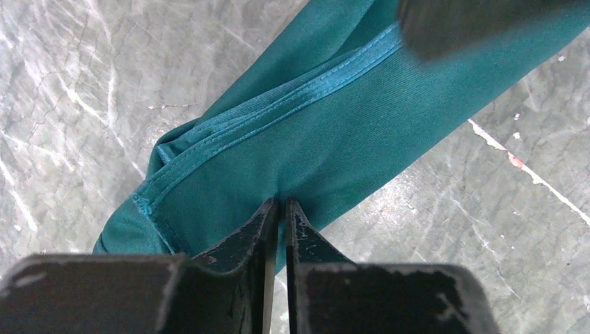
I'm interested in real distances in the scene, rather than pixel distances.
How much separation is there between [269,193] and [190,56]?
2.96 inches

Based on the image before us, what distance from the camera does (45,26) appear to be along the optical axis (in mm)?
144

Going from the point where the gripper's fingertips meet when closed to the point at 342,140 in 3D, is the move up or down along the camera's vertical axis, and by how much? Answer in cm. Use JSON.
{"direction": "up", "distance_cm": 3.1}

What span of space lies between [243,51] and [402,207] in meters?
0.11

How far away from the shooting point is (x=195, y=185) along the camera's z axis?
0.476 ft

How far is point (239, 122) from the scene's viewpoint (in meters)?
0.14

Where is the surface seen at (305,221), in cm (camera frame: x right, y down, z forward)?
(0.4, 1.9, 11.0)

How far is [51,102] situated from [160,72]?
0.06m

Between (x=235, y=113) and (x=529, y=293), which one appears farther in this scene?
(x=529, y=293)

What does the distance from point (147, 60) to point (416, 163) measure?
0.14 m

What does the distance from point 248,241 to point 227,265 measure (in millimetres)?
20

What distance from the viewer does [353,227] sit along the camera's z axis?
15.9cm

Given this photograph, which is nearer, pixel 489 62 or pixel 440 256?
pixel 489 62

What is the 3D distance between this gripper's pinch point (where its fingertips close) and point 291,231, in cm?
5.0

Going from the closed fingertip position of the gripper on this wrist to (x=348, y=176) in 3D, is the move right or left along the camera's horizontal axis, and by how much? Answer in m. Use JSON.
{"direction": "right", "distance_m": 0.032}

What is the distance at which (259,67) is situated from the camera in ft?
0.45

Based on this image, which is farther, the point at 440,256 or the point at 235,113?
the point at 440,256

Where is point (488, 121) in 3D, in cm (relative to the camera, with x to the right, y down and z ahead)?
(9.1, -2.2, 14.0)

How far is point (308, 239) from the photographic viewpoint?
0.09 meters

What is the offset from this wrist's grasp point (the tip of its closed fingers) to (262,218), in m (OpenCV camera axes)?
(-0.006, 0.001, -0.037)

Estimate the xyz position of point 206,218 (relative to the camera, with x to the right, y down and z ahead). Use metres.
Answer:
(-0.044, 0.024, 0.148)

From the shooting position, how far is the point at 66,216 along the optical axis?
6.70 inches

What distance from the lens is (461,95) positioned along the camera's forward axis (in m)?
0.13

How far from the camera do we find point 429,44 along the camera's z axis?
0.06 m

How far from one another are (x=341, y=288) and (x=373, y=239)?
136mm
